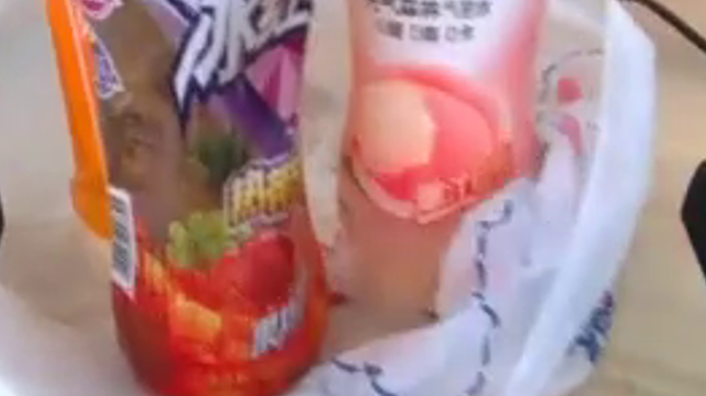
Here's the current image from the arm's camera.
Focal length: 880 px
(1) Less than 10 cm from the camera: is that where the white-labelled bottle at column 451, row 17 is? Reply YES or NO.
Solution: NO
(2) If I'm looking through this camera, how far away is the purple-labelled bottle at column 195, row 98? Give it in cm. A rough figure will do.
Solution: 20
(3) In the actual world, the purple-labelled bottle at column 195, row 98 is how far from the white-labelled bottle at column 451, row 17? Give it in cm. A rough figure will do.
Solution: 8
